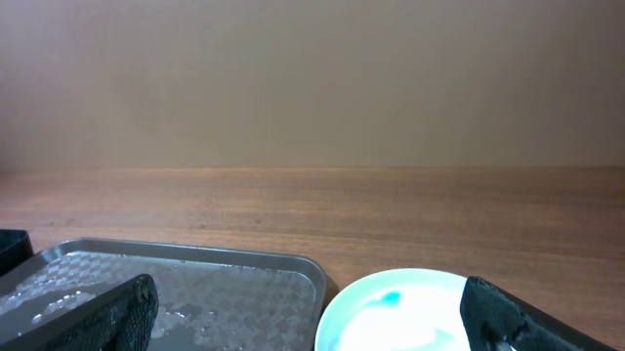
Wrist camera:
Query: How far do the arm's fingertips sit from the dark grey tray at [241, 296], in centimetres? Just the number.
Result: 27.7
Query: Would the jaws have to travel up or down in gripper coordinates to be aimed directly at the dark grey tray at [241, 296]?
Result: down
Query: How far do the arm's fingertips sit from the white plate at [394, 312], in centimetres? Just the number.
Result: 24.3
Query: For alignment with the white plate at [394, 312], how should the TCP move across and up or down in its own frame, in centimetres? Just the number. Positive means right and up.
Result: 8.0, -17.5
